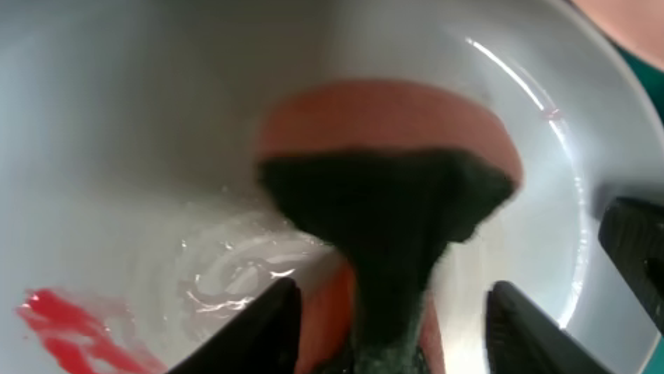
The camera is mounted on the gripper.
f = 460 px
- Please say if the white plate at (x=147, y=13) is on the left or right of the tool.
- Left.
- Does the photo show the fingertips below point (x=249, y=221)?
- Yes.
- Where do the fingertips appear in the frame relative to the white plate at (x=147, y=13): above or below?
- Below.
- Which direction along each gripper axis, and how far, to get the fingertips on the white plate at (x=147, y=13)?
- 45 mm to the left / 56 mm up / 16 mm forward.
